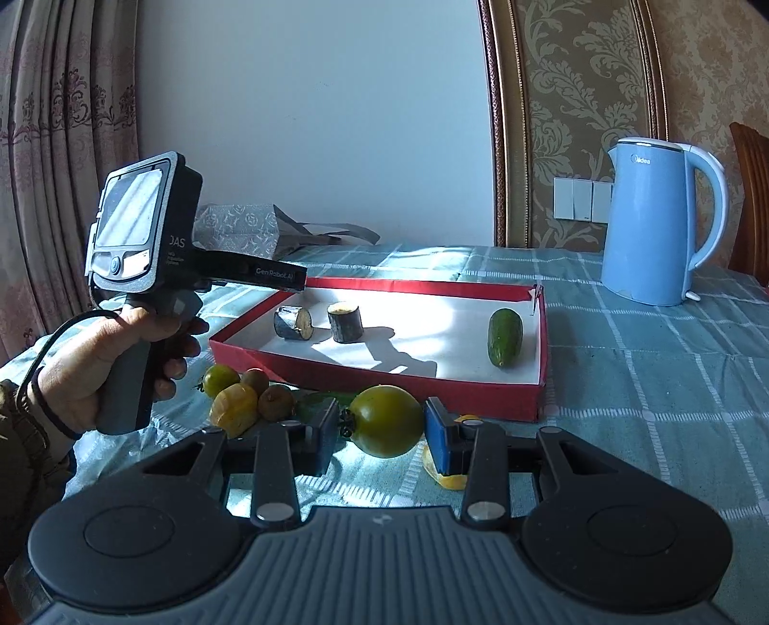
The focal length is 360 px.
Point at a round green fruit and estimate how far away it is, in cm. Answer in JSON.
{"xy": [388, 417], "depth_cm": 12.7}
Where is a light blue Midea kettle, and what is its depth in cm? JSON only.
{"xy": [650, 255], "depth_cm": 38.3}
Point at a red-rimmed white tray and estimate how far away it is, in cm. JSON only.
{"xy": [423, 341], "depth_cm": 36.3}
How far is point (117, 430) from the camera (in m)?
0.183
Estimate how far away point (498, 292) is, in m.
0.399
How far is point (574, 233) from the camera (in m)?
0.680
